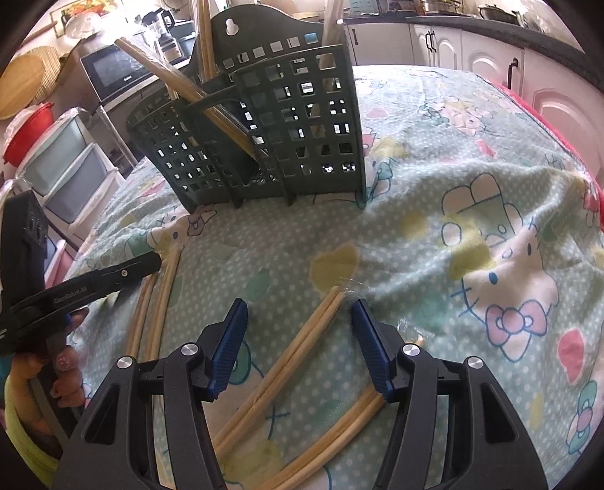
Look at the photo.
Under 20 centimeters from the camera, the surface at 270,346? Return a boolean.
True
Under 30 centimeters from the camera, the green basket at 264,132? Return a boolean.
True
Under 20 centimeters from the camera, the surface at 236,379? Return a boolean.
True
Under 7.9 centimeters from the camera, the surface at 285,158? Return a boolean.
False
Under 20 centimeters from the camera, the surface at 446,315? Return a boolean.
True
